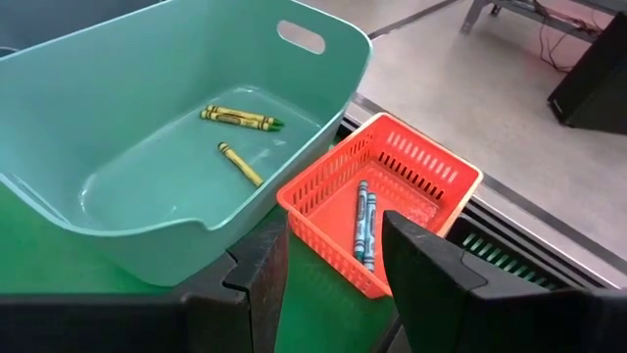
[request] Would the hand remain short of the teal bin at (176, 147) following a 49 cm forward move along its axis? True or false?
[reply] false
[request] For alignment with the orange bin at (387, 201), would you move the gripper left or right? Use a full sentence.
[reply] From the hand's current position, the orange bin at (387, 201) is to the right.
[request] Along the approach vector, what's the offset from the TCP to the orange bin at (387, 201) in centimeters? Use a full sentence.
[reply] The axial distance from the jaws to the orange bin at (387, 201) is 19 cm.
[request] Which side would I find the teal bin at (176, 147) on relative to my fingers, left or right? Use a full sentence.
[reply] Relative to my fingers, the teal bin at (176, 147) is on my left.
